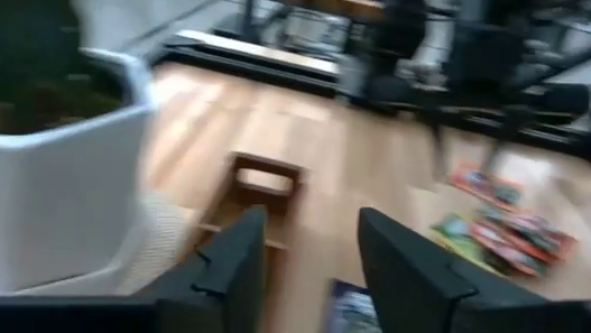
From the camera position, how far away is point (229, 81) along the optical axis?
60.1 centimetres

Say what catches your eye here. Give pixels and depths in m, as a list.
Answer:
- tray (252,197): 0.343 m
- pot (31,176): 0.168 m

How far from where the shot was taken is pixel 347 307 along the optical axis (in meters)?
0.286

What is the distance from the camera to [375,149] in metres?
0.507

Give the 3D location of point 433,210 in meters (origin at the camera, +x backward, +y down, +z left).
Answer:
(-0.417, 0.050, -0.157)

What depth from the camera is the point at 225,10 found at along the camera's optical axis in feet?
13.156

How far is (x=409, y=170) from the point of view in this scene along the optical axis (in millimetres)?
479

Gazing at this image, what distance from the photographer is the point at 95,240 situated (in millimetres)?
227

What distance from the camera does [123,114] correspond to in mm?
194

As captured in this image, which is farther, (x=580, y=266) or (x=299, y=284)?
(x=580, y=266)

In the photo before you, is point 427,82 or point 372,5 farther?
point 372,5

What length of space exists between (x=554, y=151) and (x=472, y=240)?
353 millimetres

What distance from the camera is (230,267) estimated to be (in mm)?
67

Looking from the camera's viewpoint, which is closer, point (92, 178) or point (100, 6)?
point (92, 178)

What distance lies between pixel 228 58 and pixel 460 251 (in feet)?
1.604

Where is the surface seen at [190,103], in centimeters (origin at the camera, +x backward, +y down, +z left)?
(-51.5, -9.0, 15.1)

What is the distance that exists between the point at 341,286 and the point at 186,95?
365 mm

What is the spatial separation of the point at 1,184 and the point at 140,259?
5.29 inches
